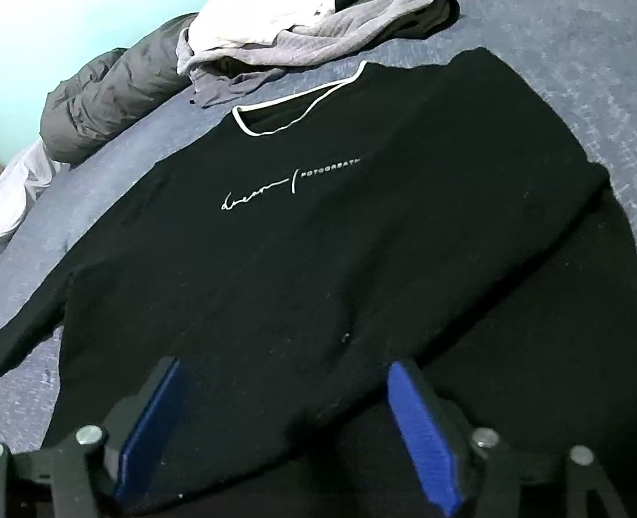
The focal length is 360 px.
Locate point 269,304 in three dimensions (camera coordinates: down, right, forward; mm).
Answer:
(26, -28, 204)

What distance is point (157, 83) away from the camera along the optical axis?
73.2cm

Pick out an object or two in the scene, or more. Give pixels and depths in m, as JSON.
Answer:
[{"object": "black sweater", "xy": [318, 245], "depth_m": 0.217}, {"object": "dark grey duvet", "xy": [102, 104], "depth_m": 0.767}]

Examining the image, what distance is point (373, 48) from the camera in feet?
1.461

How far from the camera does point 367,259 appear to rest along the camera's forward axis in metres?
0.192

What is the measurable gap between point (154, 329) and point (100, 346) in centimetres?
7.5

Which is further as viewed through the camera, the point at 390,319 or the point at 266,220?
the point at 266,220

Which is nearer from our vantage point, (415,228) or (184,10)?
(415,228)

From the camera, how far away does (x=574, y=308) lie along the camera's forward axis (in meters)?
0.131

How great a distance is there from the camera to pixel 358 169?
0.810ft

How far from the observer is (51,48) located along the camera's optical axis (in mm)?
955

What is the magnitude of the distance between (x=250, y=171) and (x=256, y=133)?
0.080m

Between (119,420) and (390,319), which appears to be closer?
(119,420)

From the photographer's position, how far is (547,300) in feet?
0.462

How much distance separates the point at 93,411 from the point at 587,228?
34.8 centimetres

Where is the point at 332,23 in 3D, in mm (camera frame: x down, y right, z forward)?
(-359, 29, 465)

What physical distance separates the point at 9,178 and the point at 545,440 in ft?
5.479

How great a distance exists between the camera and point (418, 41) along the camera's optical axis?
1.308 feet
